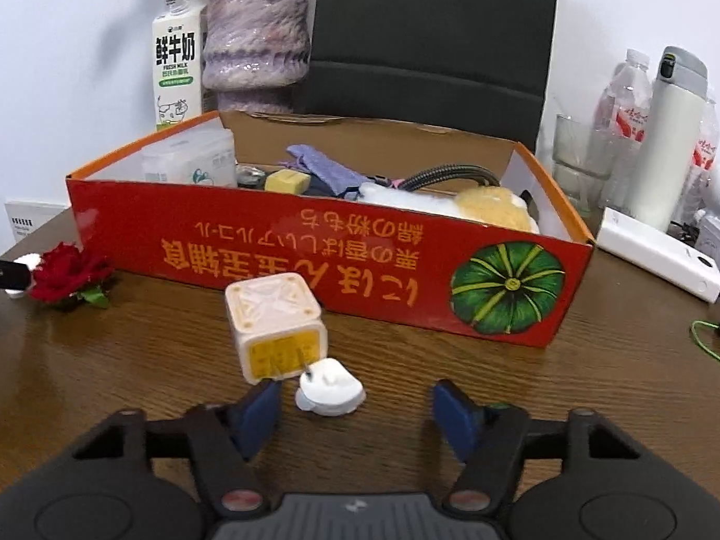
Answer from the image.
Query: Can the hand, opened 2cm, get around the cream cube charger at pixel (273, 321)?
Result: no
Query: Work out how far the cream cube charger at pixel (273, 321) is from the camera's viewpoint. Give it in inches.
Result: 6.5in
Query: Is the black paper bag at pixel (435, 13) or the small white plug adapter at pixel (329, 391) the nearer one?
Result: the small white plug adapter
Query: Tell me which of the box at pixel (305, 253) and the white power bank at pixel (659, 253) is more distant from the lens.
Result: the white power bank
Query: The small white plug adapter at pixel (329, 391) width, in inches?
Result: 1.0in
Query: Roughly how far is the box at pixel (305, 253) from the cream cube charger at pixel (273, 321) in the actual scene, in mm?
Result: 48mm
